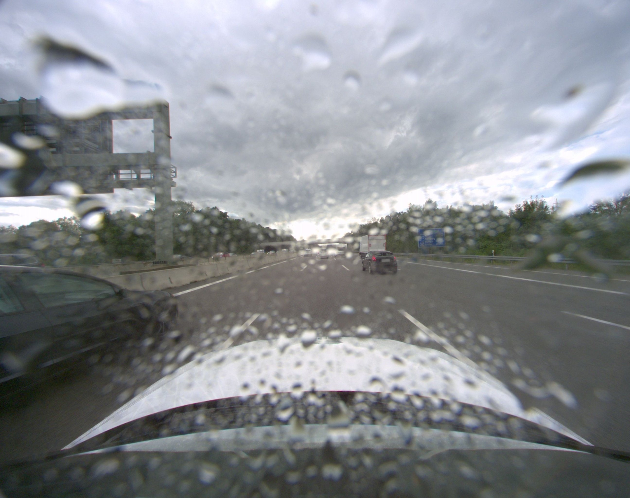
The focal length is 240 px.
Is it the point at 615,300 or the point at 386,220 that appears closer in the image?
the point at 615,300

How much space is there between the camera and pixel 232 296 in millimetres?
8064

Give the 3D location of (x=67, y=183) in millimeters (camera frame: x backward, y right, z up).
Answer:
(-13921, -14859, 3701)

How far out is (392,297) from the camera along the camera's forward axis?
24.9 feet

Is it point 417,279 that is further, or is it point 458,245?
point 458,245

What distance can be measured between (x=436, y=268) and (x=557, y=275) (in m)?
6.60

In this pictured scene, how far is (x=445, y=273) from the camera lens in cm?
1466

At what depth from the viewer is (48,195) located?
49.2 feet

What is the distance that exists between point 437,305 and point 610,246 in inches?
1099

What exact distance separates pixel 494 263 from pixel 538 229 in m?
13.8

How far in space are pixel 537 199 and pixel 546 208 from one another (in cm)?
143

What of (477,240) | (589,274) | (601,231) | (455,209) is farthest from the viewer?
(455,209)

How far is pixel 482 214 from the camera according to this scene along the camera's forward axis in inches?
1963

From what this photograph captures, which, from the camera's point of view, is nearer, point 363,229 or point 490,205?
point 363,229

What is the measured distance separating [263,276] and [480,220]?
160ft

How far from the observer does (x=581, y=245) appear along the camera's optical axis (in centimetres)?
2354

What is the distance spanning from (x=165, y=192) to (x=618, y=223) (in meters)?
38.8

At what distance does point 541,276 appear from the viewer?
1238 cm

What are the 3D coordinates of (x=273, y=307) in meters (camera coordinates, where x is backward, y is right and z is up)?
(-6.58, -1.29, -1.64)

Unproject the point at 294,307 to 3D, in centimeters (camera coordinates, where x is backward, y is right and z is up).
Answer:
(-642, -68, -160)

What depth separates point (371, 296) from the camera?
7803 mm

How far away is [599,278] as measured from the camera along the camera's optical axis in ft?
36.9

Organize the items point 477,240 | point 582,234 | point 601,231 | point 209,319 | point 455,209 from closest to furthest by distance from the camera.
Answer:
point 209,319 → point 601,231 → point 582,234 → point 477,240 → point 455,209
